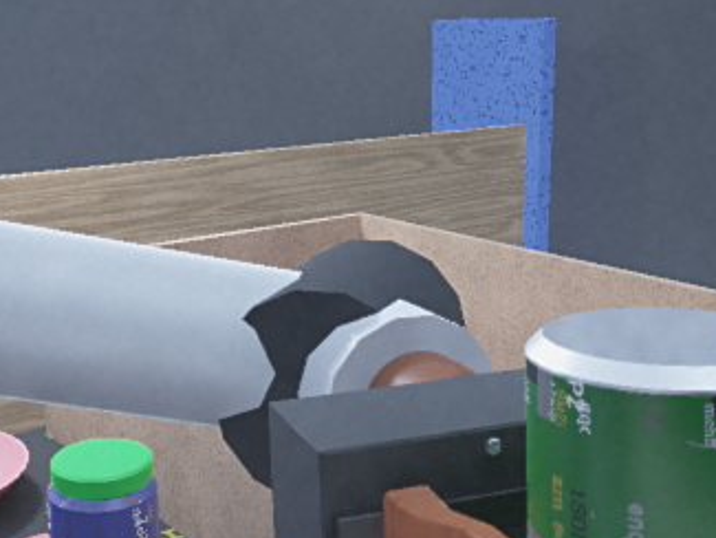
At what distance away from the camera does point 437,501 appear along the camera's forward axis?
28.7cm

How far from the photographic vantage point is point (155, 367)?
408 mm

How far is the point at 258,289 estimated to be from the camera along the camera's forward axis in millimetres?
429

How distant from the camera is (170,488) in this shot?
0.808 metres

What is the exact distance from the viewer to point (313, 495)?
0.975ft

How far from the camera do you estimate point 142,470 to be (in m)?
0.640
